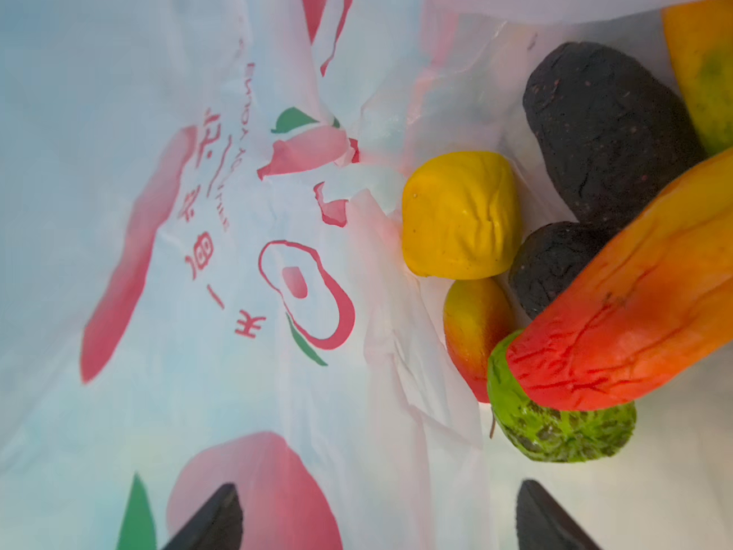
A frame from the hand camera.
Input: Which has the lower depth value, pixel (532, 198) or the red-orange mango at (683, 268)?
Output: red-orange mango at (683, 268)
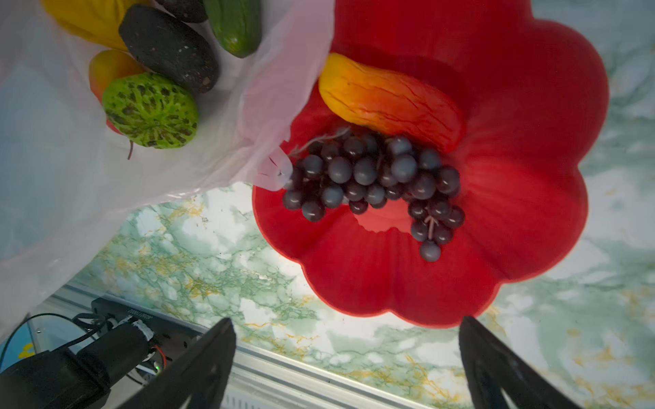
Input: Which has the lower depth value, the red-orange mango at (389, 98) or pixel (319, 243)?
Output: red-orange mango at (389, 98)
